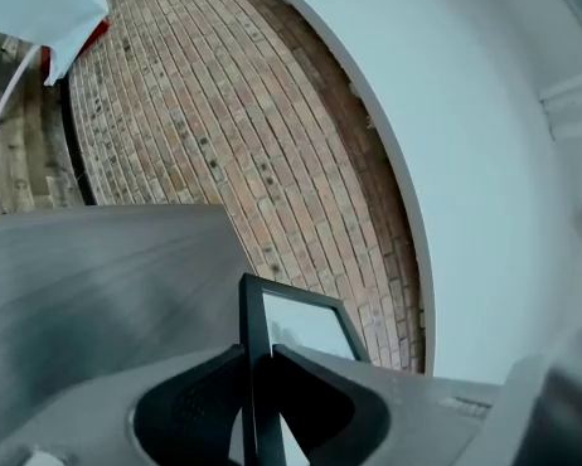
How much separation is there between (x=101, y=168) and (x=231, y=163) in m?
0.76

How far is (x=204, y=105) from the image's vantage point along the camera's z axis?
699 mm

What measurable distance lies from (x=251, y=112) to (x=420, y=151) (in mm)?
663

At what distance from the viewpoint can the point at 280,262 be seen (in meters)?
0.80

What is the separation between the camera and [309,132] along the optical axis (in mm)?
737

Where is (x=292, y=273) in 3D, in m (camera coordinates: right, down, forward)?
(0.010, 0.176, 0.808)

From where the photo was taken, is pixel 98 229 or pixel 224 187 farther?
pixel 224 187

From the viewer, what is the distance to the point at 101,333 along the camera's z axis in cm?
12.9

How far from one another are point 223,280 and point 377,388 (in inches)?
19.37

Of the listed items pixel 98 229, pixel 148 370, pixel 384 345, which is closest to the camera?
pixel 148 370

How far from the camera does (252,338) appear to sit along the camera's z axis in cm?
11.1

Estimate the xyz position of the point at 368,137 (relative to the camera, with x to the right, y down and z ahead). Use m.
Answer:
(0.325, -0.395, 0.747)

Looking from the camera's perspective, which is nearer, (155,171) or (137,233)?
(137,233)

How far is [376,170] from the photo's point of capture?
76.5 centimetres

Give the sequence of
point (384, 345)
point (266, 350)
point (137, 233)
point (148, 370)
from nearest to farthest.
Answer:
point (148, 370) → point (266, 350) → point (137, 233) → point (384, 345)

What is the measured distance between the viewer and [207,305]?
1.184 feet

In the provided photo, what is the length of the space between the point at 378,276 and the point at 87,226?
95.7cm

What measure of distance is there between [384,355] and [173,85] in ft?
5.75

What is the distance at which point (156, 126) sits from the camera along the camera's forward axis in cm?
69.8

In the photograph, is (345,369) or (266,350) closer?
(345,369)

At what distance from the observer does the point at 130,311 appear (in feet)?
0.59

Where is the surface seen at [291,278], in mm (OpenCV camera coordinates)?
(5, 199, 811)

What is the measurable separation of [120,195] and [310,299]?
42.20 inches
